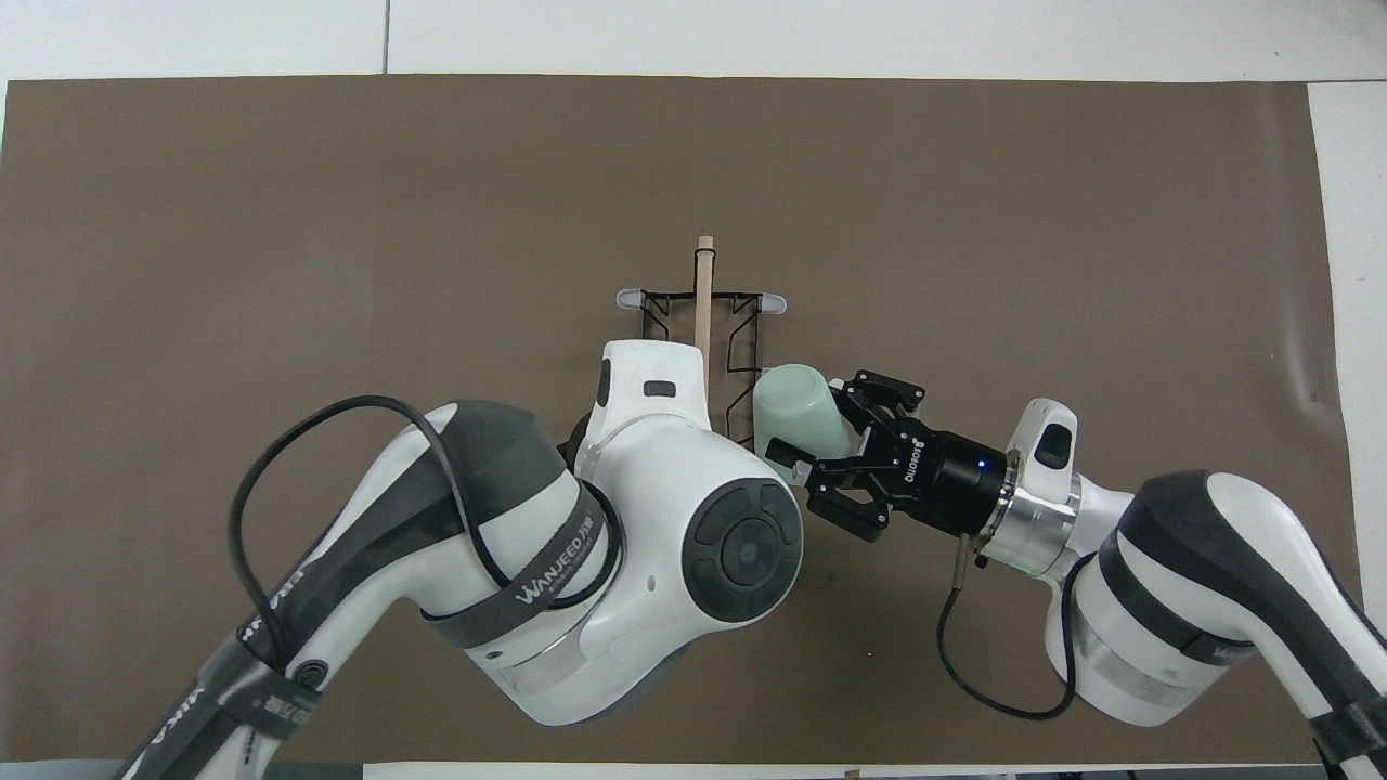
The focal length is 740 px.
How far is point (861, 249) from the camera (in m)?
0.879
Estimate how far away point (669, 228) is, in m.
0.882
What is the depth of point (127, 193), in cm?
88.7
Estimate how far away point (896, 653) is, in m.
0.821
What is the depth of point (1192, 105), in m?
0.897
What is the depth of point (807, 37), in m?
0.911
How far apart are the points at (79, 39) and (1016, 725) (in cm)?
137.0
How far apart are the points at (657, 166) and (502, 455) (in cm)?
62.9
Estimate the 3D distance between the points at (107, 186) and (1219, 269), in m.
1.324
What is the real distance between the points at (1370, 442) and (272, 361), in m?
1.267
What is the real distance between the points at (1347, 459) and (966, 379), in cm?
44.1
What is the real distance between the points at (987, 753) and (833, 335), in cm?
49.1
